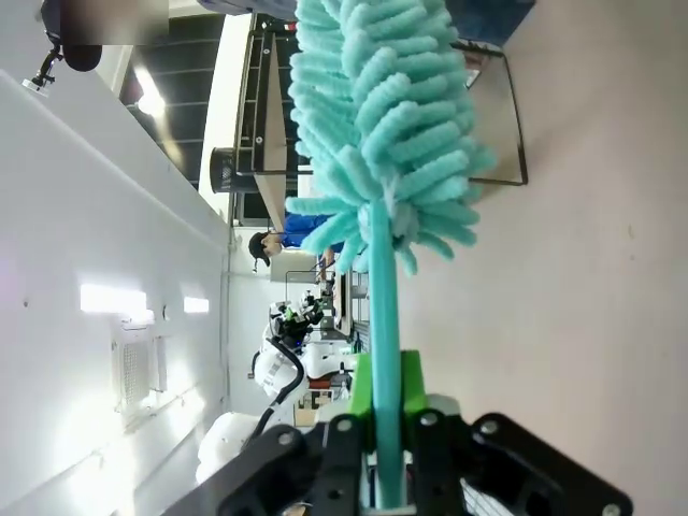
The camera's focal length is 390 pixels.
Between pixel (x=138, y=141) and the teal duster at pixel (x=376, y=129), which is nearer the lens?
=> That's the teal duster at pixel (x=376, y=129).
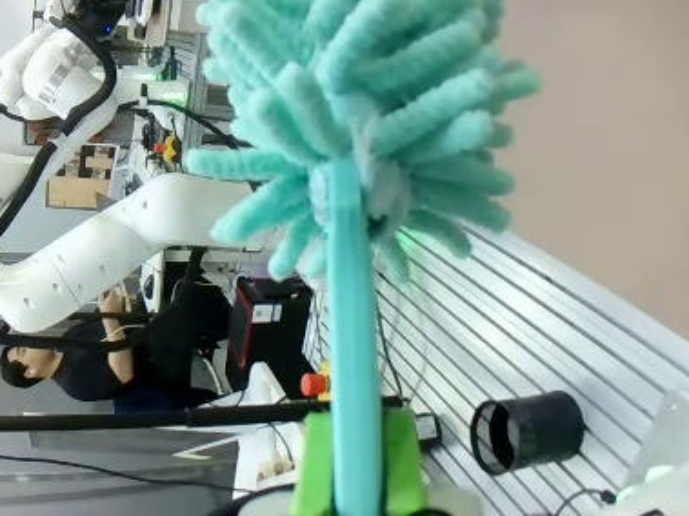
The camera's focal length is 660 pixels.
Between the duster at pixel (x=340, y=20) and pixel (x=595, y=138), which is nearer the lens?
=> That's the duster at pixel (x=340, y=20).
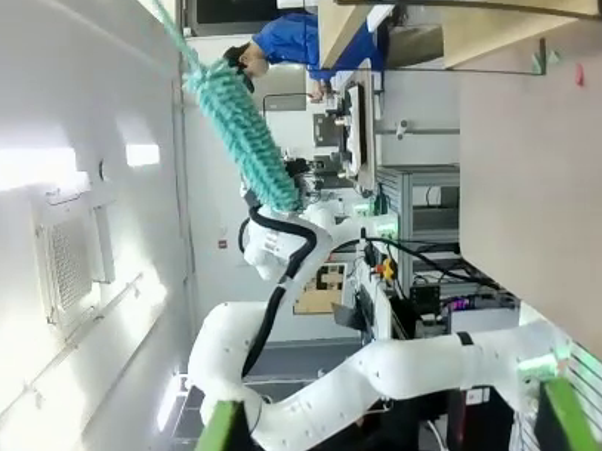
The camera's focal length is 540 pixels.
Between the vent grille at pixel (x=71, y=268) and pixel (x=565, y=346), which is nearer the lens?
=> That's pixel (x=565, y=346).
